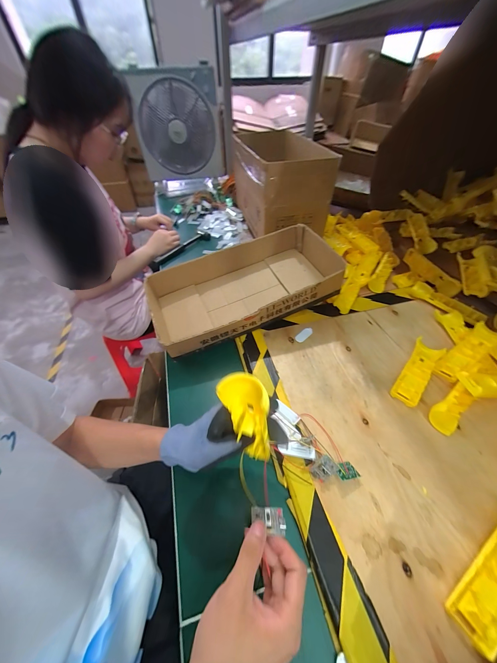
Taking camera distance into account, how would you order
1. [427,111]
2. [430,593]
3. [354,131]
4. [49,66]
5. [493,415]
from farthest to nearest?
1. [354,131]
2. [427,111]
3. [49,66]
4. [493,415]
5. [430,593]

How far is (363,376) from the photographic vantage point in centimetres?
45.6

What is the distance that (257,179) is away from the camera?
646mm

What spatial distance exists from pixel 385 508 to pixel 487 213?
0.926 m

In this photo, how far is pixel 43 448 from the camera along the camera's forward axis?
0.258 m

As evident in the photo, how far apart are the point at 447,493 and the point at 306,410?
219mm

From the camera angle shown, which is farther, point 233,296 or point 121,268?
point 121,268

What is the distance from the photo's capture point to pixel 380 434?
0.383 m

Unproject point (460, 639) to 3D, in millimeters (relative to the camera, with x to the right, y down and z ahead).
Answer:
(219, 317, 240)

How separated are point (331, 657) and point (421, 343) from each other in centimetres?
48.1

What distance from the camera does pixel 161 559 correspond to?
0.367 m

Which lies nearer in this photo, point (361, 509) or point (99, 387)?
point (361, 509)

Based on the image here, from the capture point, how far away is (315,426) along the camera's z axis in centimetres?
39.0

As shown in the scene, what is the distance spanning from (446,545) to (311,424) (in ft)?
0.678

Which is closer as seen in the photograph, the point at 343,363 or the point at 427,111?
the point at 343,363

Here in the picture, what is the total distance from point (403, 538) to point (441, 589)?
49 mm

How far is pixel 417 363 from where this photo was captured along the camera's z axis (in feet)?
1.489

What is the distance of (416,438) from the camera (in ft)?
1.244

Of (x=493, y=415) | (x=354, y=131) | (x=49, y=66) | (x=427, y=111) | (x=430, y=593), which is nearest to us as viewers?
(x=430, y=593)

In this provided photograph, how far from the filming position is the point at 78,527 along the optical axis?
0.897ft

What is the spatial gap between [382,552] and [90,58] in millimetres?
1008

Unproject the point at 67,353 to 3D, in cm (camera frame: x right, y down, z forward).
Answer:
(-115.1, 14.1, 148.2)

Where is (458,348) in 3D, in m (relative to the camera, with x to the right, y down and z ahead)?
(0.423, 0.033, 0.468)
